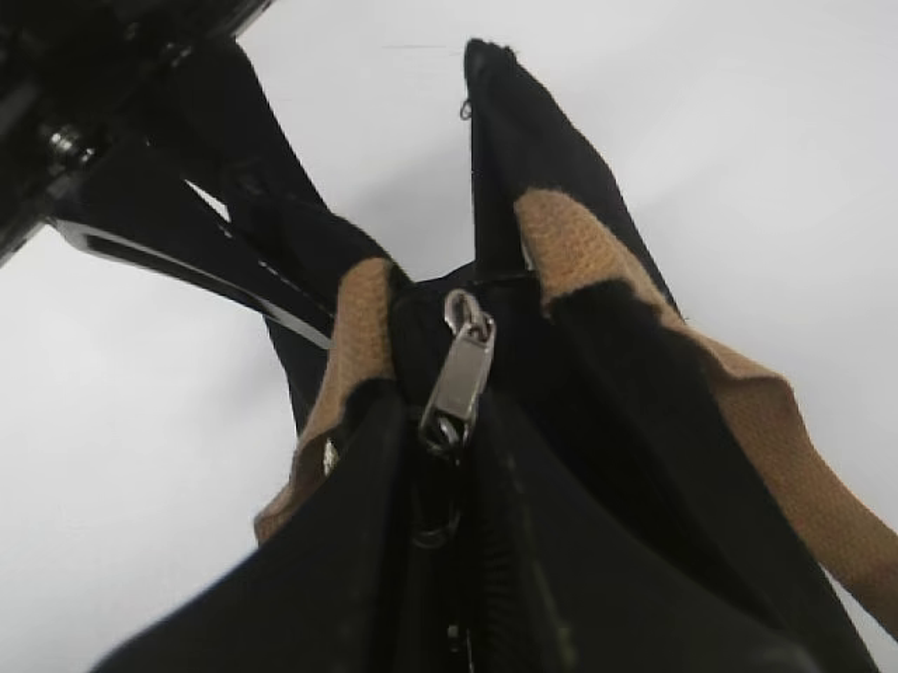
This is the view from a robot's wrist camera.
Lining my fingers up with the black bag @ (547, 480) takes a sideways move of 1.3cm right.
